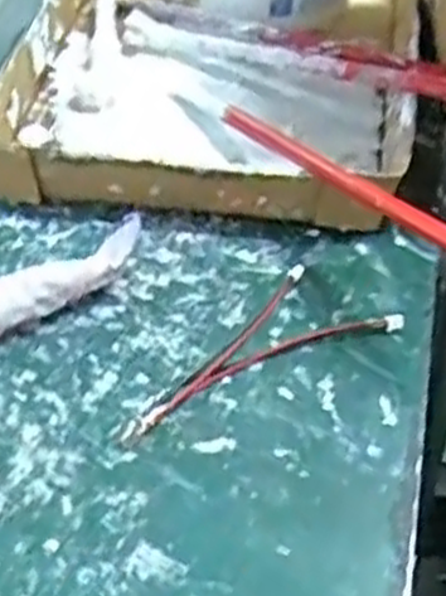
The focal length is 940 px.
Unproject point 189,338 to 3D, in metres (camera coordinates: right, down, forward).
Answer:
(-0.016, 0.020, 0.460)

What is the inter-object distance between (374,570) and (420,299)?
155 millimetres

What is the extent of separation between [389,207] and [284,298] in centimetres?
7.7

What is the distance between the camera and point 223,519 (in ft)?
1.264

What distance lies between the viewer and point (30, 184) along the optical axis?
532 mm

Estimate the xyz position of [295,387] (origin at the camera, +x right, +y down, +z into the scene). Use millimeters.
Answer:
(34, 42, 437)

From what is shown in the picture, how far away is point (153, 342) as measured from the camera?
0.459 m

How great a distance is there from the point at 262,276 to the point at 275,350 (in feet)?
0.171

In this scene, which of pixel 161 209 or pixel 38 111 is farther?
pixel 38 111

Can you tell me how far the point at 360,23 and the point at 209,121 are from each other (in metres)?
0.182

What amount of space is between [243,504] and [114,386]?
90 mm

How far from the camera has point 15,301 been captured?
17.75 inches

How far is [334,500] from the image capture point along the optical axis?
0.392 m

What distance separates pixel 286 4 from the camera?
2.120 feet

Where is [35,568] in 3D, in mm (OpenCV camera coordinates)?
(-76, 110, 373)

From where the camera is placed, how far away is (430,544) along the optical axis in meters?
1.180

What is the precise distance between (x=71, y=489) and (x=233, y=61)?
1.084 feet

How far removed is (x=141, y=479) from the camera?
0.402 meters

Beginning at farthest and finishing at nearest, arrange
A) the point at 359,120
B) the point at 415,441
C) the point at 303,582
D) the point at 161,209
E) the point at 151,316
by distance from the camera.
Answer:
the point at 359,120 > the point at 161,209 > the point at 151,316 > the point at 415,441 > the point at 303,582

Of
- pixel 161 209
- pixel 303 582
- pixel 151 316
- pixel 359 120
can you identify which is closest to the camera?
pixel 303 582

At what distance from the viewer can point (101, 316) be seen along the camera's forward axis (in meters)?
0.473

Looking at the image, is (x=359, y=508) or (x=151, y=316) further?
(x=151, y=316)

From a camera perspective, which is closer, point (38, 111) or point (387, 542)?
point (387, 542)
